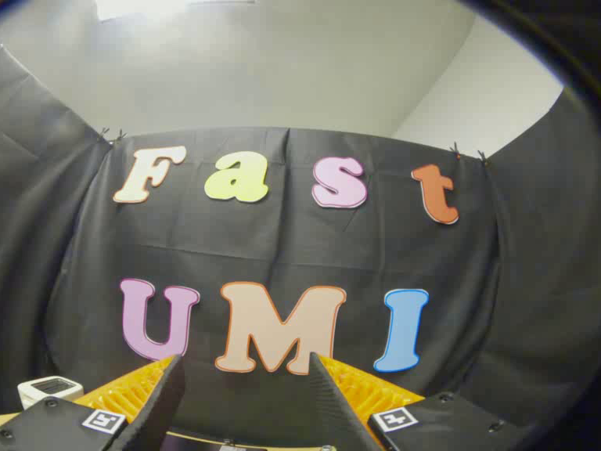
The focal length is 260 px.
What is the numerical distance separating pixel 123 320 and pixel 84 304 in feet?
0.62

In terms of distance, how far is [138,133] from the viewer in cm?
101.2

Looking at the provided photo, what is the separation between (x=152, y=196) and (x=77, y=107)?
2.32 meters

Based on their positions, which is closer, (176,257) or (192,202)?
(176,257)

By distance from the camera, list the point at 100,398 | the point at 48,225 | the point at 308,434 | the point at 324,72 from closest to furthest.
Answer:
the point at 100,398 → the point at 308,434 → the point at 48,225 → the point at 324,72

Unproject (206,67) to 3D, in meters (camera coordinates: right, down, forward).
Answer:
(-0.667, -1.538, 1.632)

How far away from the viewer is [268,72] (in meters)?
1.76

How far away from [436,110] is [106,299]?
240.4 centimetres

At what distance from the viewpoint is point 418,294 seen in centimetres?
68.5

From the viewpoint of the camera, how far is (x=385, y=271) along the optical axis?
0.71 metres

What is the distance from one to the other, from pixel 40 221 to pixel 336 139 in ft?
3.84

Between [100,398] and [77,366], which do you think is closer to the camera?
[100,398]

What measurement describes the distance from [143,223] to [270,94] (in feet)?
5.96

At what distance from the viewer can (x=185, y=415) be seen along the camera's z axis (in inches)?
19.21

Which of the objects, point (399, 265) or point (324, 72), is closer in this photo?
point (399, 265)

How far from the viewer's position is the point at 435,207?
81.2cm

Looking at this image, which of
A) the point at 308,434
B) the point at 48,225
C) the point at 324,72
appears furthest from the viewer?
the point at 324,72

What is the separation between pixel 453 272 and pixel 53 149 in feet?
5.08

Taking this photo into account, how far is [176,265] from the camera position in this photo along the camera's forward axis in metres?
0.69

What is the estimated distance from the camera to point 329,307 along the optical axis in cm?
65.3

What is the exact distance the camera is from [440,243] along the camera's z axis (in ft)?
2.48

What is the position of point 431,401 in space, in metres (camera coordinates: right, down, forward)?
(0.057, 0.073, 0.066)

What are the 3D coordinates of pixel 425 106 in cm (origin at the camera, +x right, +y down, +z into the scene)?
(113.5, -120.1, 181.0)
